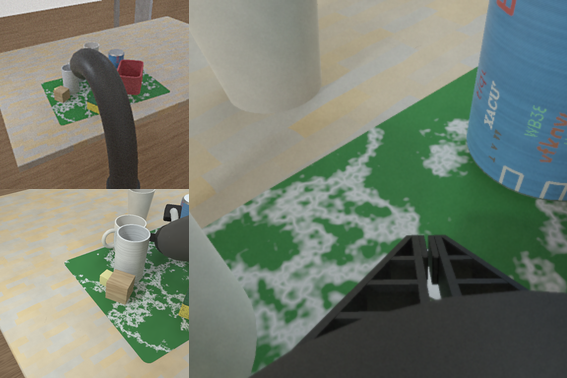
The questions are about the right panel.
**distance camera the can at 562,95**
11.8 centimeters.

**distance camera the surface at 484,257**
14.2 centimeters.

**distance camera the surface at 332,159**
18.3 centimeters.

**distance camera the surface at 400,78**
23.0 centimeters.

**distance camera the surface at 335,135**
19.6 centimeters.

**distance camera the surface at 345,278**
13.9 centimeters.

